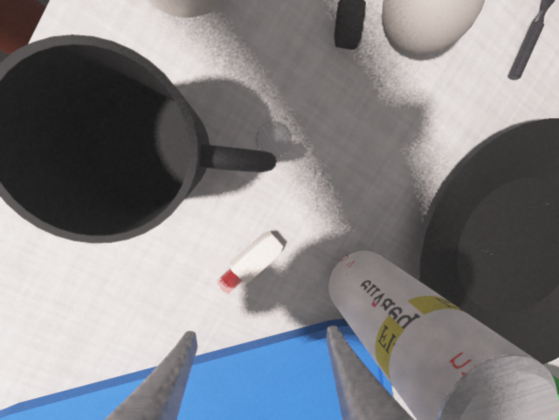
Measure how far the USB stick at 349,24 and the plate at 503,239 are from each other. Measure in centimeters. About 21.1 cm, straight-line.
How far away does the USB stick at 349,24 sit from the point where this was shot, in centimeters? 19.7 cm, roughly.
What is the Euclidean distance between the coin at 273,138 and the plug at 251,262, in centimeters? My estimate is 8.6 cm.
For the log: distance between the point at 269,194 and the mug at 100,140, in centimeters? Approximately 11.3 cm.
